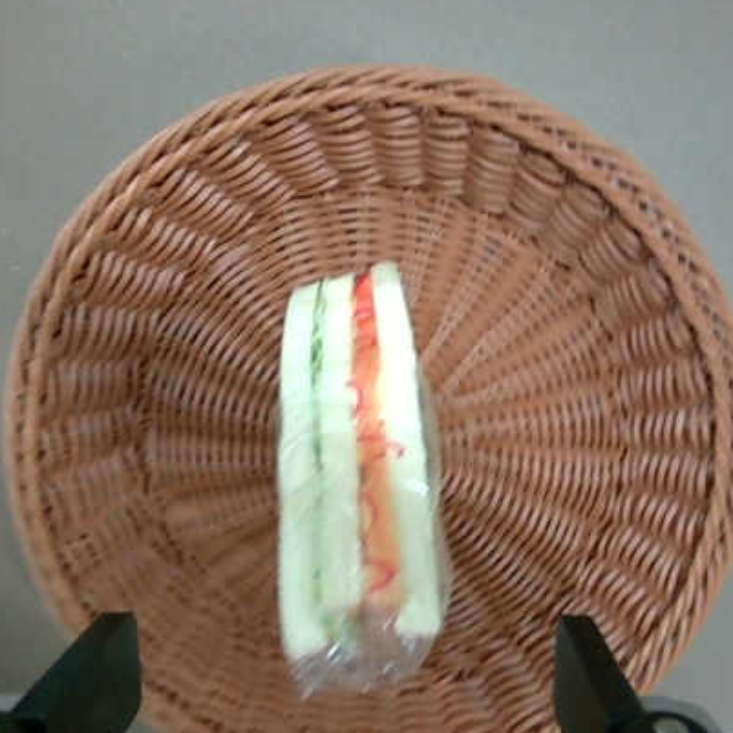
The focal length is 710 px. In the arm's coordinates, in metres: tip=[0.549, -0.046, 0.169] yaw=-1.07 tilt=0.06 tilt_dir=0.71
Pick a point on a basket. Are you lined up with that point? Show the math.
Basket: pixel (585, 362)
Spot straight below the gripper: (366, 555)
Offset right in the picture ≈ 0.090 m
Offset up in the picture ≈ 0.052 m
Picture right, in the arm's axes = (cos(yaw), sin(yaw)) = (cos(-1.07), sin(-1.07)) = (0.480, -0.877)
Picture up, in the arm's axes = (-sin(yaw), cos(yaw)) = (0.877, 0.480)
Move = offset right × picture right + offset up × picture up = 0.090 × (0.480, -0.877) + 0.052 × (0.877, 0.480) = (0.089, -0.054) m
New position = tip + move = (0.549, -0.046) + (0.089, -0.054) = (0.638, -0.100) m
Distance to move = √(0.089² + (-0.054)²) = 0.104 m
Lined up (within 0.02 m)? 0.104 ≥ 0.02, so no
